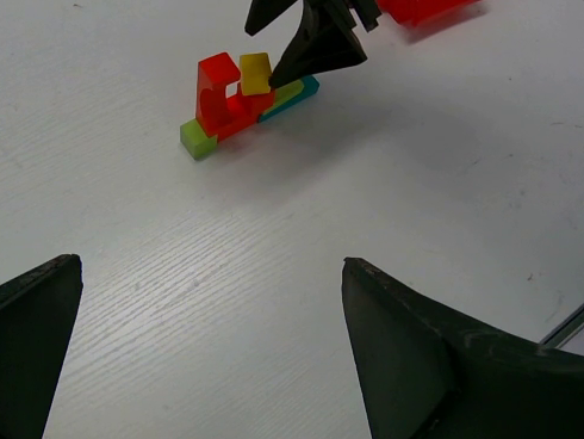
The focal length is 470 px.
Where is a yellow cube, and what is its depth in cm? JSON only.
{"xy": [254, 66], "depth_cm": 39.4}
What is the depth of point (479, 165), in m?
0.46
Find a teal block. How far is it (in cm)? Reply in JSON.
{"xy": [308, 90], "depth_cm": 46.5}
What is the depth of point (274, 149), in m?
0.45
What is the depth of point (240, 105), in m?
0.42
